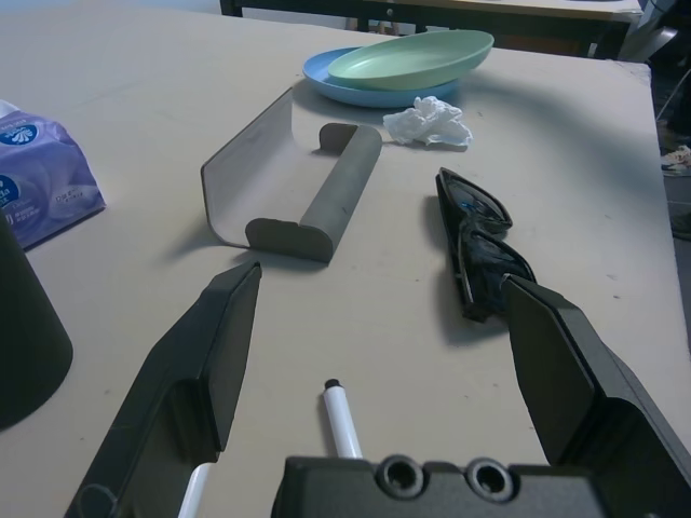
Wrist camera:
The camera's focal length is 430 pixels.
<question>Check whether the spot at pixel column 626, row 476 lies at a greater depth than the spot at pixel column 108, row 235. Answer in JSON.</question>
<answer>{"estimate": false}</answer>
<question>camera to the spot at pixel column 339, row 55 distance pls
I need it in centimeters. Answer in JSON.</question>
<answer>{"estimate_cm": 54.1}</answer>
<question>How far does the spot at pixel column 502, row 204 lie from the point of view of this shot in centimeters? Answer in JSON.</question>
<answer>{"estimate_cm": 31.6}</answer>
